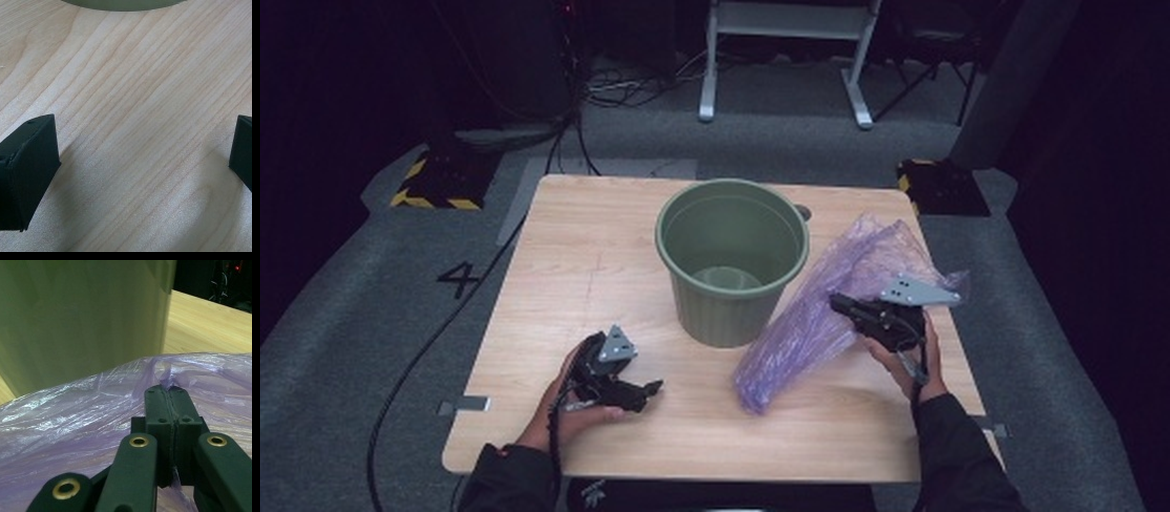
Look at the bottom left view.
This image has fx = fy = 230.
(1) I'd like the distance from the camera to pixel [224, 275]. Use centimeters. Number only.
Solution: 166.3
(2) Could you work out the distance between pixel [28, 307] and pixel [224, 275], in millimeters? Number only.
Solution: 1889
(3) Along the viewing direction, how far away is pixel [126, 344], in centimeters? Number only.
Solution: 18.5
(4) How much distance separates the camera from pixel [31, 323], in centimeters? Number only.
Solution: 15.4
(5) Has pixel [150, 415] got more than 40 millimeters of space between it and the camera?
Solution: Yes
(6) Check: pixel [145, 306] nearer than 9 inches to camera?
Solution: Yes
